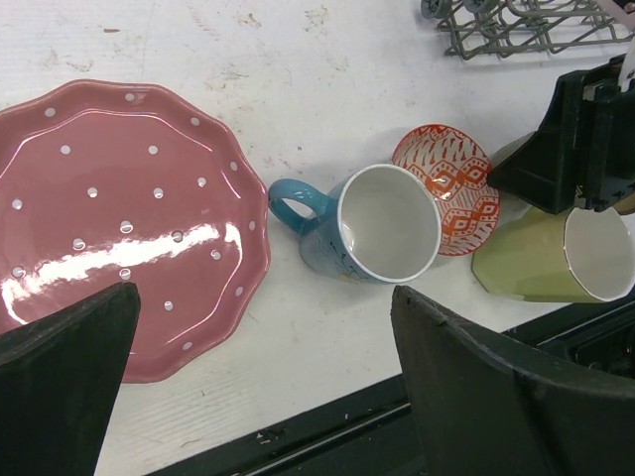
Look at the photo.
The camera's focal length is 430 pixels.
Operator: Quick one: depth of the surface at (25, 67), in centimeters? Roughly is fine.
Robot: 31 cm.
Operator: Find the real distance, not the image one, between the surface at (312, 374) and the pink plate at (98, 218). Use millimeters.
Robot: Looks like 212 mm.
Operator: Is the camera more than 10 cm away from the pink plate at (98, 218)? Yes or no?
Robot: yes
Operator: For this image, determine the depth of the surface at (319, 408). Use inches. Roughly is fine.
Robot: Close to 14 in.
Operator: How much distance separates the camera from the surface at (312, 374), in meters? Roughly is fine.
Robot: Looks like 0.37 m.
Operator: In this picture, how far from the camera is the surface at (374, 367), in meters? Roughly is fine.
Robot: That's 0.39 m.
